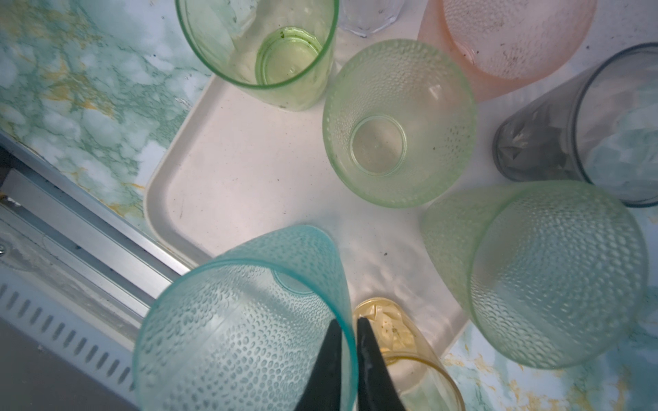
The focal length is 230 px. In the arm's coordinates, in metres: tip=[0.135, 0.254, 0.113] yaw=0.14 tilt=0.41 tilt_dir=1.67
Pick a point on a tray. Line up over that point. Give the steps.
Tray: at (245, 178)
Spot straight below the gripper: (342, 254)
Offset right in the image: about -0.079 m
Offset up in the image: about 0.061 m
Image right, in the arm's axes = (cos(yaw), sin(yaw)) = (cos(0.14), sin(0.14)) = (0.990, 0.140)
Image up, in the arm's axes = (-sin(yaw), cos(yaw)) = (-0.140, 0.990)
Move = offset right * image right + offset up * image up = -0.079 * (0.990, 0.140) + 0.061 * (-0.140, 0.990) = (-0.087, 0.049) m
New position = tip + move = (0.135, 0.254) + (-0.087, 0.049) = (0.048, 0.303) m
Length of the move = sqrt((-0.087)^2 + 0.049^2) = 0.100 m
Lined up before moving (within 0.02 m)? 0.100 >= 0.02, so no
